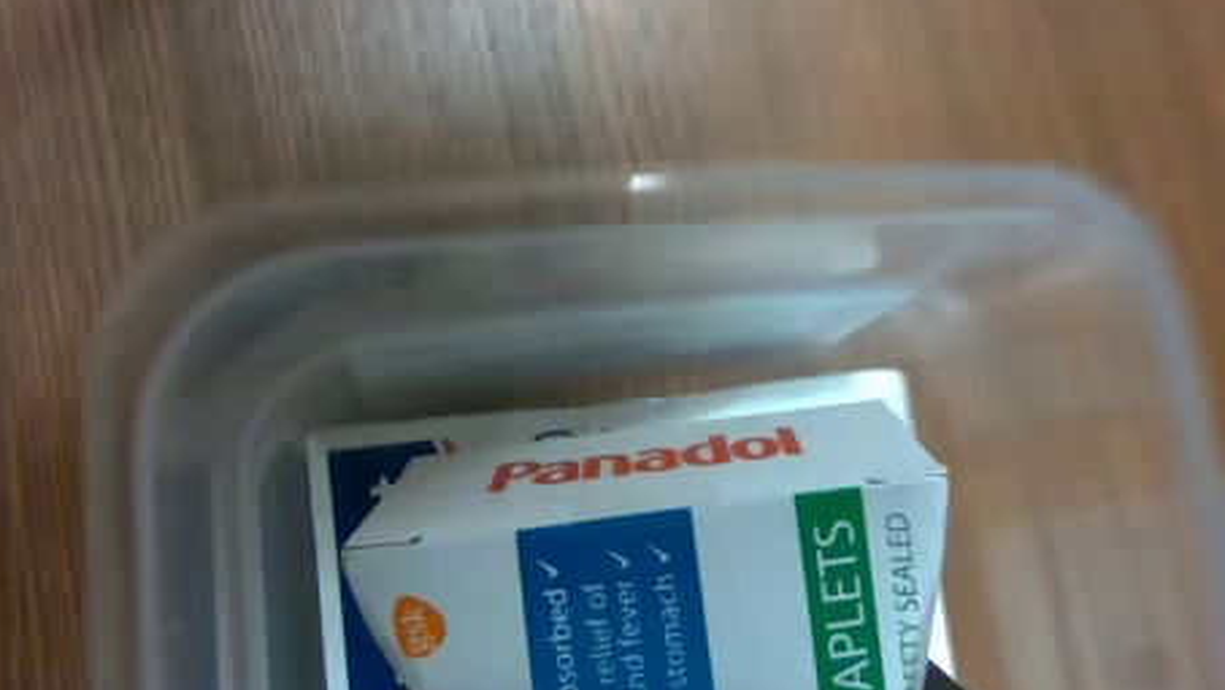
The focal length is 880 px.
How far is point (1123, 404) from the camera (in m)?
0.24
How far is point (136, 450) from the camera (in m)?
0.17
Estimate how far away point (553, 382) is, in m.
0.20
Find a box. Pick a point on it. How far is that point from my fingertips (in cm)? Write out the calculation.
Where the fingertips would meet: at (698, 684), depth ~ 9.5 cm
Box: at (644, 593), depth ~ 7.2 cm
Ahead = object depth - fingertip depth = 7.2 - 9.5 = -2.3 cm
Right of the fingertips ~ -0.4 cm
Down from the fingertips ~ -1.6 cm
Total distance = sqrt(ahead**2 + right**2 + down**2) = sqrt((-2.3)**2 + (-0.4)**2 + (-1.6)**2) = 2.8 cm
